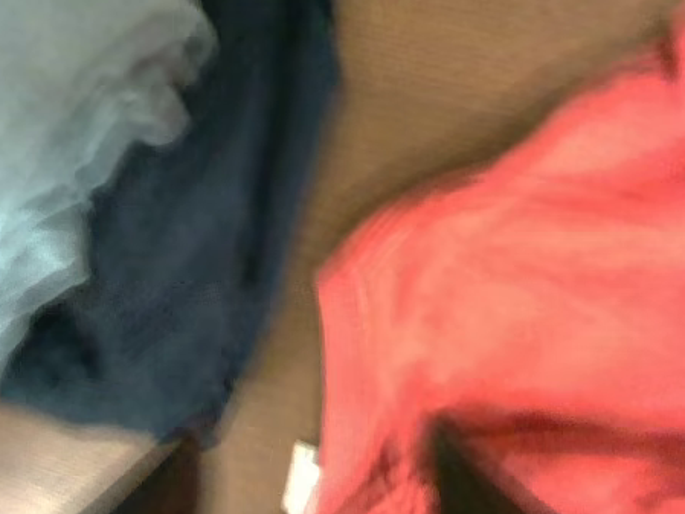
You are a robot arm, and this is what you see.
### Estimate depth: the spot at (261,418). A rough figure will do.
The estimated depth of the spot at (261,418) from the camera is 23 centimeters.

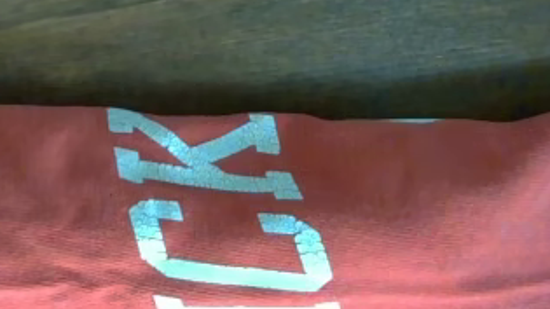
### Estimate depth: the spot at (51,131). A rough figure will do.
The estimated depth of the spot at (51,131) from the camera is 12 centimeters.

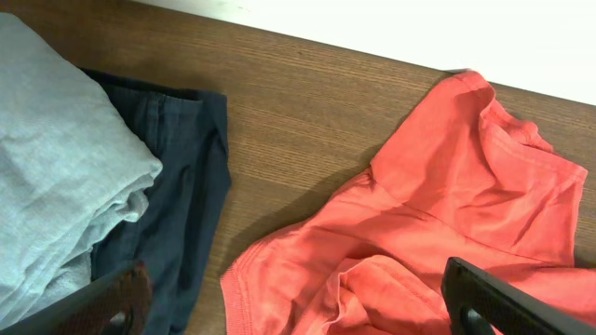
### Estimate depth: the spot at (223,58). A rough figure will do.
The estimated depth of the spot at (223,58) from the camera is 30 centimeters.

